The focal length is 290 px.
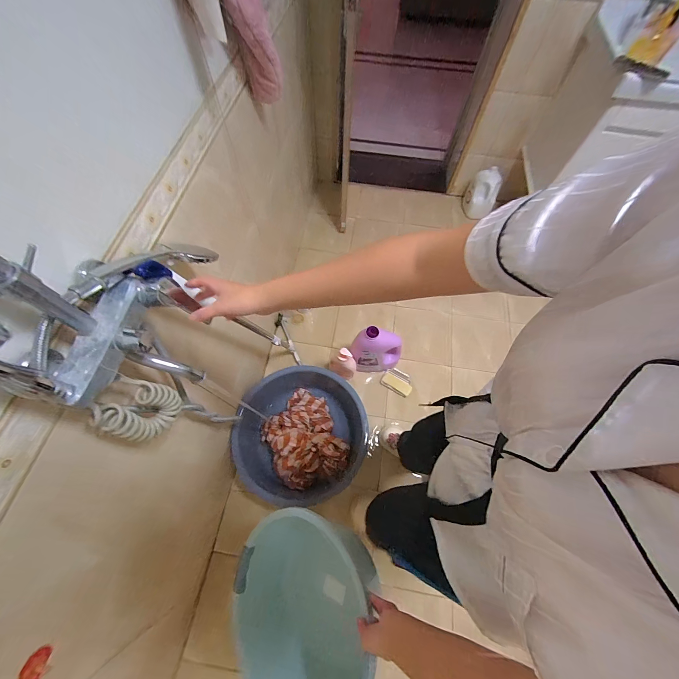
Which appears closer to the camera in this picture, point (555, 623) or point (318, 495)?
point (555, 623)

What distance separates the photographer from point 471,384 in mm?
1292

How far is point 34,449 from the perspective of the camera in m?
0.408

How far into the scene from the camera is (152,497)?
2.721ft

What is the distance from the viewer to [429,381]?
1311 mm

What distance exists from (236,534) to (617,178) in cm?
138.4

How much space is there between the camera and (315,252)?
174.5 centimetres

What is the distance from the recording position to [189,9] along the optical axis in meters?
0.546

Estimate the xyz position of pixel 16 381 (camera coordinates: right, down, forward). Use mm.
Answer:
(-334, 43, 299)

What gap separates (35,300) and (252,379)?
3.372ft

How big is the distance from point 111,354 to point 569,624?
1.679 feet

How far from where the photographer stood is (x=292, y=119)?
1.314 m

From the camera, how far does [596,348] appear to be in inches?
7.35

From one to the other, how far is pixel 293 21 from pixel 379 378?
1.327 meters

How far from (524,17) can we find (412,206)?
784mm

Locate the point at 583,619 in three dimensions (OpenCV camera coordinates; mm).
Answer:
(131, 150, 155)

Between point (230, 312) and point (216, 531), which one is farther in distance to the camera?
point (216, 531)

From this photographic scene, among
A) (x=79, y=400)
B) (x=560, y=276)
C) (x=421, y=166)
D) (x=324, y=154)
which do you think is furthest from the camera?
(x=421, y=166)

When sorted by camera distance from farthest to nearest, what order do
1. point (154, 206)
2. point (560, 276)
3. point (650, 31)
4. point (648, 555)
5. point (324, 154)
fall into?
point (324, 154) > point (650, 31) > point (154, 206) > point (560, 276) > point (648, 555)

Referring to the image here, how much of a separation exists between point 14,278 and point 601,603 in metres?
0.525

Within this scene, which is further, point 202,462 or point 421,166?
point 421,166

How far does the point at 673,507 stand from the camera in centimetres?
13.8

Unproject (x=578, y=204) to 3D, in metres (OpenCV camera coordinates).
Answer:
(0.167, -0.095, 0.202)
